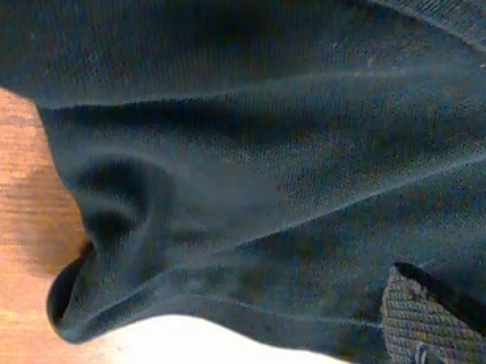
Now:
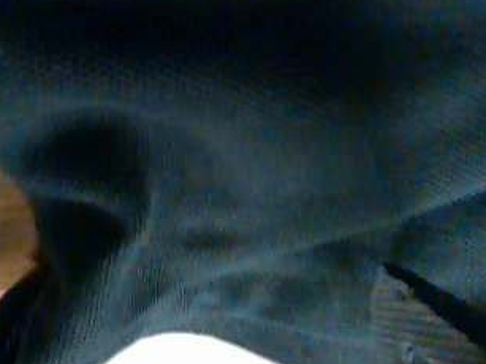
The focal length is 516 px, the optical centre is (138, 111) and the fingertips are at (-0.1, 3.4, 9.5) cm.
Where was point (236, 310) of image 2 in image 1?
[216, 294]
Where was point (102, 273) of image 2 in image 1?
[119, 246]
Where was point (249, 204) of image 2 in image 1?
[210, 212]
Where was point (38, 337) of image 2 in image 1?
[83, 286]
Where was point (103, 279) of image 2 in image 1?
[120, 249]
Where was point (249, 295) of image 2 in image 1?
[223, 282]
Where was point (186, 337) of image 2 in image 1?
[186, 322]
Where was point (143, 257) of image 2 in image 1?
[146, 243]
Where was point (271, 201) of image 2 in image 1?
[223, 210]
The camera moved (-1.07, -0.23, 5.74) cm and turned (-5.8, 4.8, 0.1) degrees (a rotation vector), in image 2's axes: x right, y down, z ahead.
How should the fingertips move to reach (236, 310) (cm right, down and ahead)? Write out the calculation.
Match in image 1: (216, 294)
Lens distortion: small
Without the rotation = (216, 294) rotated by (5.8, -4.8, -0.1) degrees = (171, 236)
Disparity in y = 236 - 310 = -74 px
Pixels from centre = 236 - 111 = 125 px
Depth = (focal length * move down - pixels from centre * move ahead) / disparity = (516 * (-0.23) - 125 * 5.74) / (-74) = (-118.68 - 717.5) / (-74) = -836.18 / (-74) = 11.3 cm
Right of the camera = (x - centre x) * depth / focal length = (236 - 138) * 11.3 / 516 = 2.1 cm
Down from the camera = (y - centre y) * depth / focal length = (310 - 111) * 11.3 / 516 = 4.4 cm
Offset = (right, down, depth) - fingertips = (2.1, 4.4, 11.3) - (-0.1, 3.4, 9.5) = (2.2, 1.0, 1.8) cm
Would the fingertips close on that exact spot? maybe
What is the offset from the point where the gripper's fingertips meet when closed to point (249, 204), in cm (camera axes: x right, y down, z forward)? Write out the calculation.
Match in image 1: (210, 212)
Lens distortion: small
Without the rotation = (210, 212) rotated by (5.8, -4.8, -0.1) degrees = (166, 158)
Disparity in x = 166 - 249 = -83 px
Pixels from centre = 166 - 138 = 28 px
Depth = (focal length * move right - pixels from centre * move ahead) / disparity = (516 * (-1.07) - 28 * 5.74) / (-83) = (-552.12 - 160.72) / (-83) = -712.84 / (-83) = 8.6 cm
Right of the camera = (x - centre x) * depth / focal length = (249 - 138) * 8.6 / 516 = 1.8 cm
Down from the camera = (y - centre y) * depth / focal length = (204 - 111) * 8.6 / 516 = 1.5 cm
Offset = (right, down, depth) - fingertips = (1.8, 1.5, 8.6) - (-0.1, 3.4, 9.5) = (1.9, -1.9, -0.9) cm
Would the fingertips close on that exact spot? no
